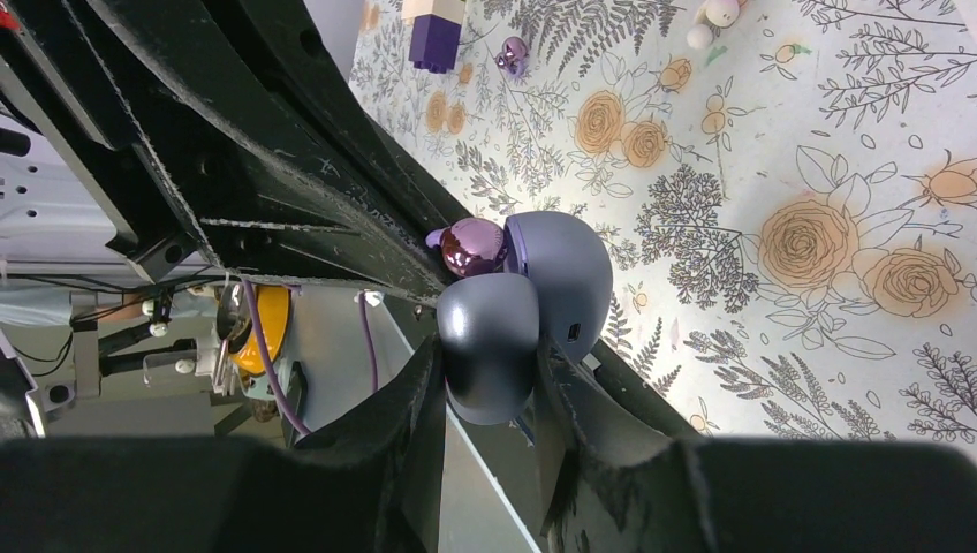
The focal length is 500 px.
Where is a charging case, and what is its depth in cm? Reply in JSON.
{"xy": [558, 256], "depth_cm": 13.0}
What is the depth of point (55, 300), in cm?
70.3
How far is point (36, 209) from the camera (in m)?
0.62
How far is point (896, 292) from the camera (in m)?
0.19
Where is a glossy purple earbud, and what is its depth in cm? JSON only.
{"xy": [469, 242], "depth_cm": 13.5}
